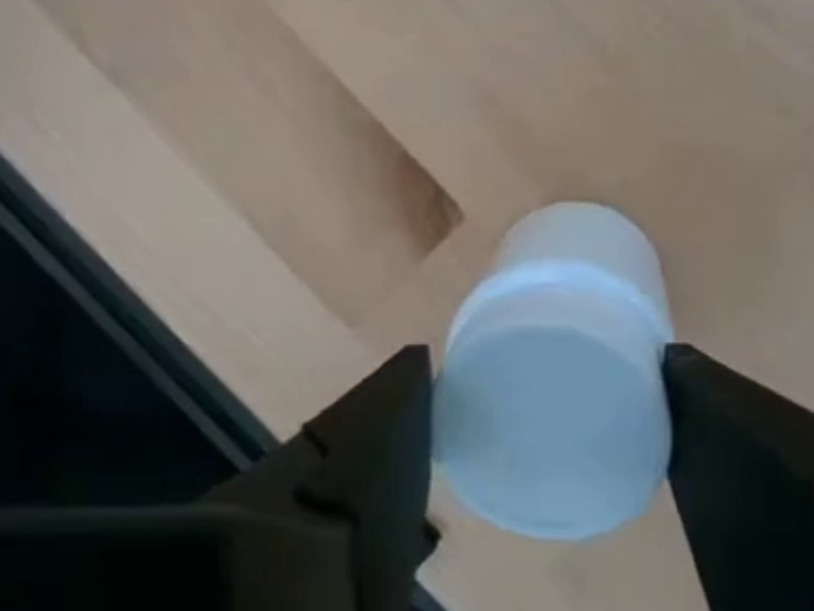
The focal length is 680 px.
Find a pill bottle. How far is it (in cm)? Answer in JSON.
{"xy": [550, 375], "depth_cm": 9.7}
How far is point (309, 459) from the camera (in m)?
0.066
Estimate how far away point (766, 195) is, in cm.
14.9
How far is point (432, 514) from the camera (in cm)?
20.1
